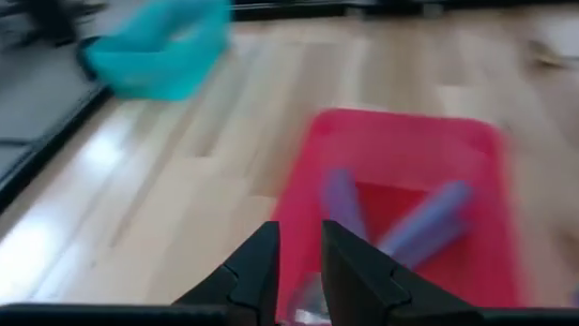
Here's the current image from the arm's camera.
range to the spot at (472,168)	25 cm
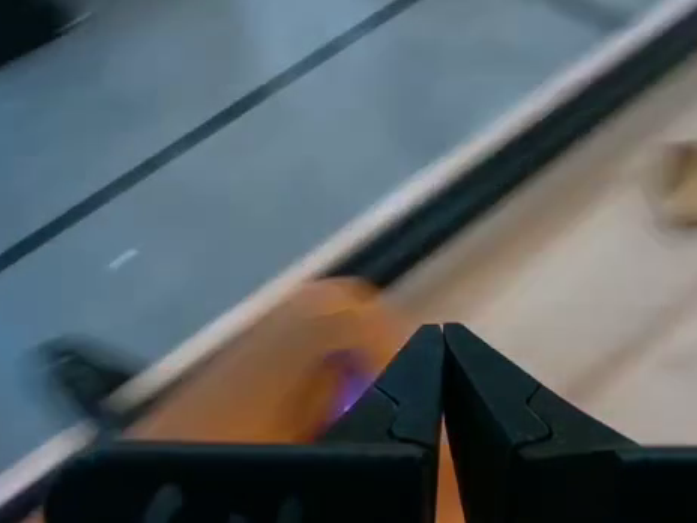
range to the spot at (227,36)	199 cm
